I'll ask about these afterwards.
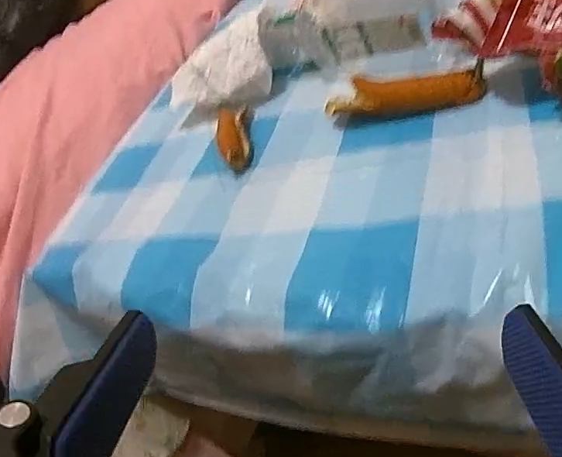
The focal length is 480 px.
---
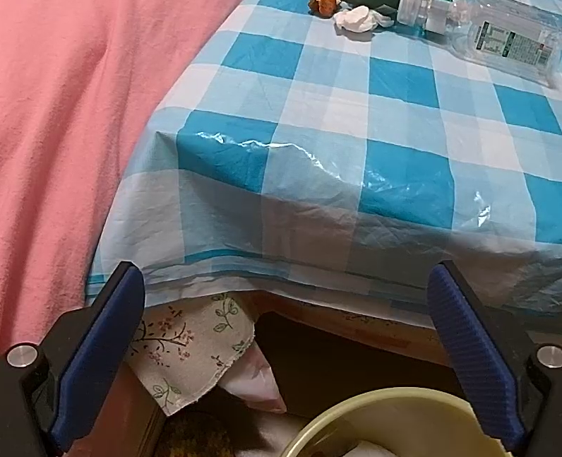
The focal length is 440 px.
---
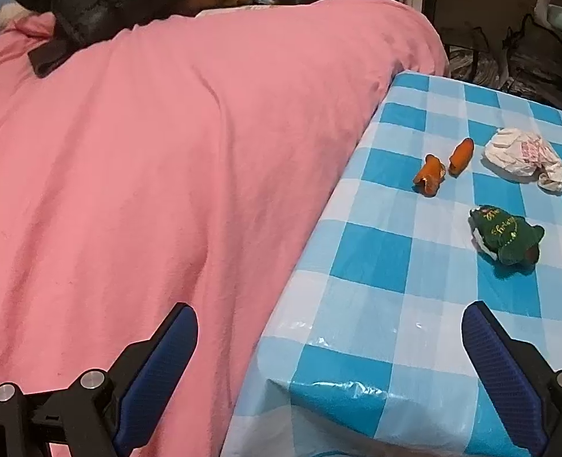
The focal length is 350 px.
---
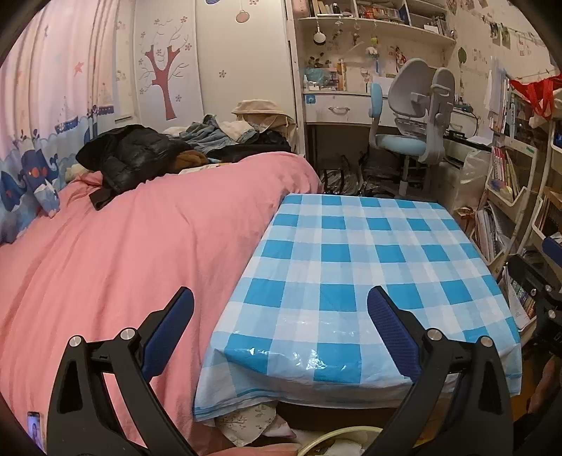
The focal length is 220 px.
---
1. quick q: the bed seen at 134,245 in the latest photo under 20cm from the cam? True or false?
False.
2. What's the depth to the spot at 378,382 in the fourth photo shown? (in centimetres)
The depth of the spot at 378,382 in the fourth photo shown is 18.5cm.
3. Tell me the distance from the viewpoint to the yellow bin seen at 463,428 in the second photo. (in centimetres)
The picture puts the yellow bin seen at 463,428 in the second photo at a depth of 34.8cm.
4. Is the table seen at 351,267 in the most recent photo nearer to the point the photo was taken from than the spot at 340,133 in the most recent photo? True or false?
True.
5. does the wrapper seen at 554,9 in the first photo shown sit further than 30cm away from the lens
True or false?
False.
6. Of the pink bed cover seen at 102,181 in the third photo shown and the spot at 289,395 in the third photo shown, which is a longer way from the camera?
Between the pink bed cover seen at 102,181 in the third photo shown and the spot at 289,395 in the third photo shown, the more distant from the lens is the pink bed cover seen at 102,181 in the third photo shown.
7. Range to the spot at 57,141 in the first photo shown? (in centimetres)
Seen from the camera, the spot at 57,141 in the first photo shown lies at a depth of 43.4cm.
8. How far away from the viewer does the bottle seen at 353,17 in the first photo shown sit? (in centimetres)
Measured from the camera, the bottle seen at 353,17 in the first photo shown is 28.5cm away.
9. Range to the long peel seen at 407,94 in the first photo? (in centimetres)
Judging by eye, the long peel seen at 407,94 in the first photo is 25.3cm from the camera.
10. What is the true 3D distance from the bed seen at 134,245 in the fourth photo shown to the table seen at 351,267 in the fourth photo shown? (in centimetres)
Measured in 3D, the distance from the bed seen at 134,245 in the fourth photo shown to the table seen at 351,267 in the fourth photo shown is 42.2cm.
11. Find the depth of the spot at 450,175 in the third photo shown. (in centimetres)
Measured from the camera, the spot at 450,175 in the third photo shown is 32.1cm away.
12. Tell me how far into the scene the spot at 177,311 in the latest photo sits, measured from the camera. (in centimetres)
The range from the camera to the spot at 177,311 in the latest photo is 8.9cm.
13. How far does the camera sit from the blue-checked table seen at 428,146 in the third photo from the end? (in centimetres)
From where the picture was taken, the blue-checked table seen at 428,146 in the third photo from the end is about 26.5cm away.
